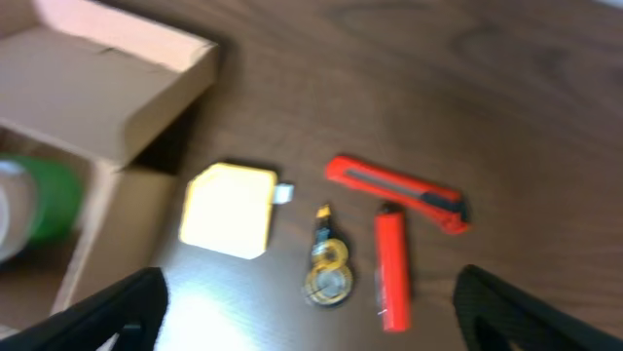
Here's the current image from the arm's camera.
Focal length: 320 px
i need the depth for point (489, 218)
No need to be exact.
31 centimeters
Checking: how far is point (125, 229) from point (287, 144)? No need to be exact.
16 centimeters
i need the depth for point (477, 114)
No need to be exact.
32 centimeters
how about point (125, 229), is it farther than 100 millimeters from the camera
yep
